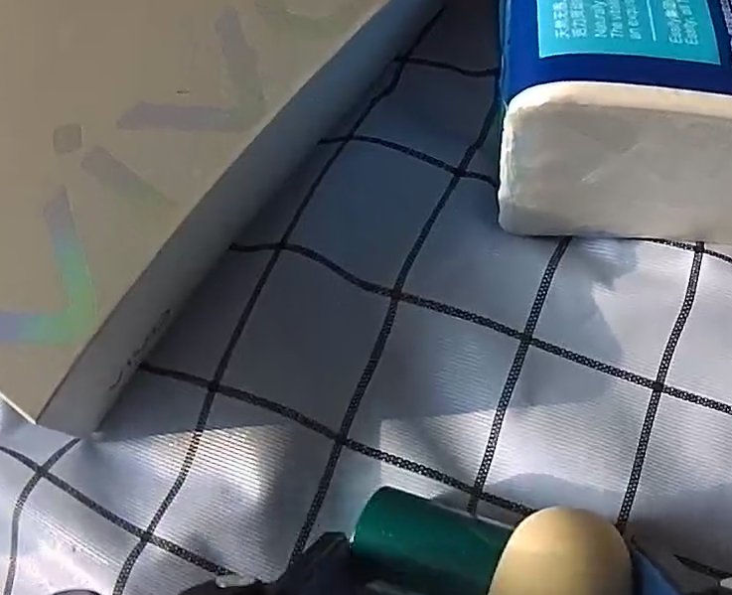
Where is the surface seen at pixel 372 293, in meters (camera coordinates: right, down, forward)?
(0.002, -0.001, 0.186)

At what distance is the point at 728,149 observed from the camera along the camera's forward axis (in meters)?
0.14

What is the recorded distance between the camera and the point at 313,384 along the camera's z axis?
175mm

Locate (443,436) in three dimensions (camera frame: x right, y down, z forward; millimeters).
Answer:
(18, 32, 171)

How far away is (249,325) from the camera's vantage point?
0.597 feet

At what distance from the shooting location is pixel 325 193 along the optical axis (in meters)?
0.20

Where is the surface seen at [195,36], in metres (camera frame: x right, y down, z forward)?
(-0.040, -0.059, 0.158)

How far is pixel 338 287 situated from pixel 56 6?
100mm

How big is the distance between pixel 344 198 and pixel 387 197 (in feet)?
0.04

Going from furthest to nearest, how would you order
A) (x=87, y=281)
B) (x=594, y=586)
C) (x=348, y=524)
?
1. (x=348, y=524)
2. (x=87, y=281)
3. (x=594, y=586)

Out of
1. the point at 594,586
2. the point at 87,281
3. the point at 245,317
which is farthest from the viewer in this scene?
the point at 245,317

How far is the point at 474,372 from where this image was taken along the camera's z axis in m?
0.17

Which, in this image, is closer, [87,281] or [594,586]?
[594,586]

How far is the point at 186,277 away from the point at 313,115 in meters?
0.05

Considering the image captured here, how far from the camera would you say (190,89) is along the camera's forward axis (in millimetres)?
155

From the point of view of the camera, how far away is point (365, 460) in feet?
0.56

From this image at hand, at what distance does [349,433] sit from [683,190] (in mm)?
96

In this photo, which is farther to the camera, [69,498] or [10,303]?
[69,498]

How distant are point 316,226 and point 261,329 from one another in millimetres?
31

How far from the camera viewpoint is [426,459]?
16.9 cm

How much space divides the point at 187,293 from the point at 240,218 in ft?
0.07

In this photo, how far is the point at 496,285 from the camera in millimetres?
181

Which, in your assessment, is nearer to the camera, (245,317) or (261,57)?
(261,57)
